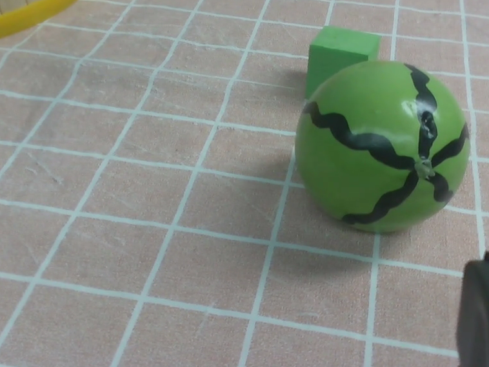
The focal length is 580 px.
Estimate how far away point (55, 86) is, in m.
0.357
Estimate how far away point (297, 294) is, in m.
0.250
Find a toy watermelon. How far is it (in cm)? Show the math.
Pixel: (382, 143)
Edge pixels: (304, 107), (460, 183)
Apparent size = √((460 − 304)² + (183 − 107)²) = 174 px
True size ≈ 7.2 cm
Distance from the camera = focal length × true size / apparent size = 580 × 7.2 / 174 = 24.0 cm
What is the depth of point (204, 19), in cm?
41.5
